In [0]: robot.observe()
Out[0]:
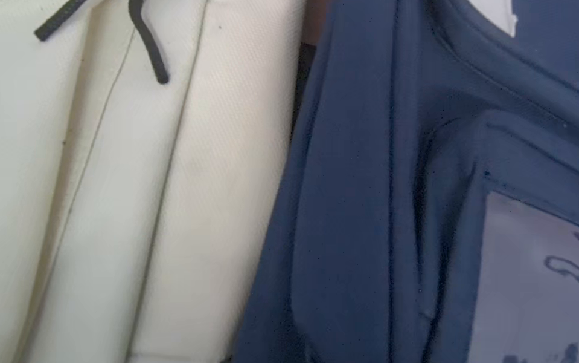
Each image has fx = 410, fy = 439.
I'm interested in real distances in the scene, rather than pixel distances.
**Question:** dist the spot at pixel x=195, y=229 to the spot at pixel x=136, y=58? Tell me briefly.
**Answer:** About 6.0cm apart.

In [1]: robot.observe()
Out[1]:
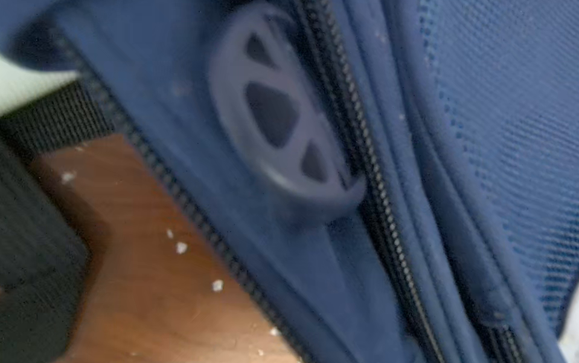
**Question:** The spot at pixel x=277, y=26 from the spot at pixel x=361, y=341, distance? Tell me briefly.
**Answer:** It's about 5.4cm.

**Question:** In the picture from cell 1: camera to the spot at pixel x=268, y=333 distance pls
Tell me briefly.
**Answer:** I'd say 16.6cm.

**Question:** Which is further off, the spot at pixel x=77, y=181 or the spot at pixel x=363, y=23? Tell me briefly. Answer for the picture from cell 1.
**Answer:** I think the spot at pixel x=77, y=181.

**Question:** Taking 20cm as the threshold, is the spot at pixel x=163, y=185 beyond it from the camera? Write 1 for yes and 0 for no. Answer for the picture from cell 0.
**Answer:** 0

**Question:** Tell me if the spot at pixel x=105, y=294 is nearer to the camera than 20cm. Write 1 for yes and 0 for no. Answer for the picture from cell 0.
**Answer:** 1

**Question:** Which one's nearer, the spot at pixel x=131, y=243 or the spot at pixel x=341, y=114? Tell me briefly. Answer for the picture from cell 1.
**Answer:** Going with the spot at pixel x=341, y=114.

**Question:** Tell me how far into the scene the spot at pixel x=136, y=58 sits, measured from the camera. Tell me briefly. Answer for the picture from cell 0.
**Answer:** 15.2cm from the camera.

